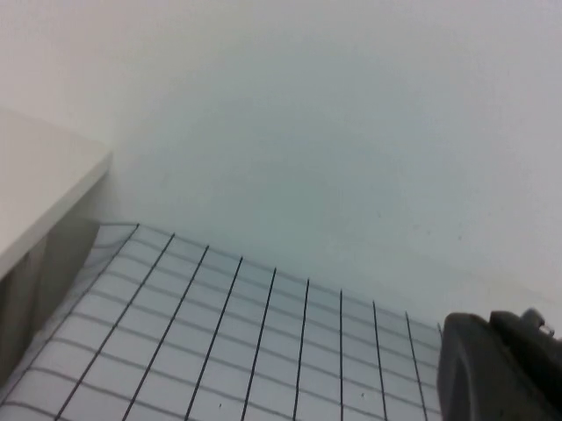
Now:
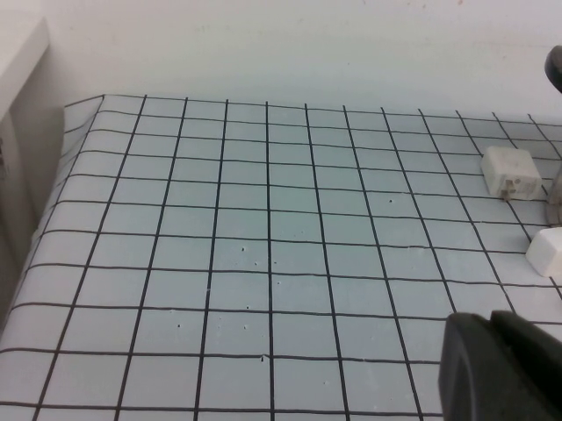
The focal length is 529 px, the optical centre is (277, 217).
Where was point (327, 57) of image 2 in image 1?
[337, 247]
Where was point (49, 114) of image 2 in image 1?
[84, 226]
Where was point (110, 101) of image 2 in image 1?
[142, 231]
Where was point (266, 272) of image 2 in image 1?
out of view
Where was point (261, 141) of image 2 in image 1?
[261, 304]
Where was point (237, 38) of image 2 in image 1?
[266, 210]
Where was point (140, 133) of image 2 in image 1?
[159, 268]
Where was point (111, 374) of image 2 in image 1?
out of view
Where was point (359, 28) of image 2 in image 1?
[369, 232]
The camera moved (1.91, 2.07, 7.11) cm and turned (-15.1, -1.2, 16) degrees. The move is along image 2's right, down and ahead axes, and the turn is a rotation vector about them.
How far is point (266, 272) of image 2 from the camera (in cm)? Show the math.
In image 1: out of view, so can't triangulate
Estimated depth ≈ 44.9 cm
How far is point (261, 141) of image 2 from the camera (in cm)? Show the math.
In image 1: (261, 304)
Lens distortion: small
With the camera's turn undone = (261, 304) rotated by (15.1, 1.2, -16) degrees = (277, 165)
Shift in y = 165 − 141 = 24 px
Pixels from centre = 165 − 217 = -52 px
Depth = (focal length × move down − pixels from centre × move ahead) ÷ shift = (529 × 2.07 − (-52) × 7.11) ÷ 24 = (1095.03 − (-369.72)) ÷ 24 = 1464.75 ÷ 24 = 61.0 cm
